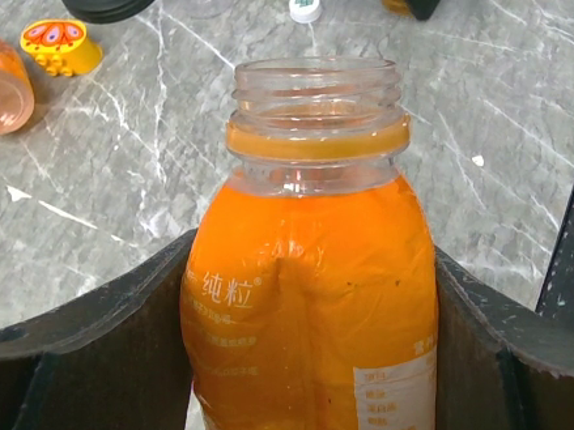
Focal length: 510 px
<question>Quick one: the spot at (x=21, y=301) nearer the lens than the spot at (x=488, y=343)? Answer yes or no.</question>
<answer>No.</answer>
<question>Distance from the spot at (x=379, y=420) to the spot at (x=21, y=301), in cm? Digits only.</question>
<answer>38.2</answer>
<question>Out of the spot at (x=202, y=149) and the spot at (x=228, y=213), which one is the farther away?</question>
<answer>spot at (x=202, y=149)</answer>
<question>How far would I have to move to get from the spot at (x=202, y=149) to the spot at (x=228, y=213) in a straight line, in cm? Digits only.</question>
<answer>34.4</answer>
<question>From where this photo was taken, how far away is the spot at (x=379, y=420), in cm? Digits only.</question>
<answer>10.3</answer>
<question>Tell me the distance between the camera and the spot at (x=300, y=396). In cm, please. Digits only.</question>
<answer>10.4</answer>
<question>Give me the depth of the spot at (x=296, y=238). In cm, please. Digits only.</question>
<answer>9.7</answer>
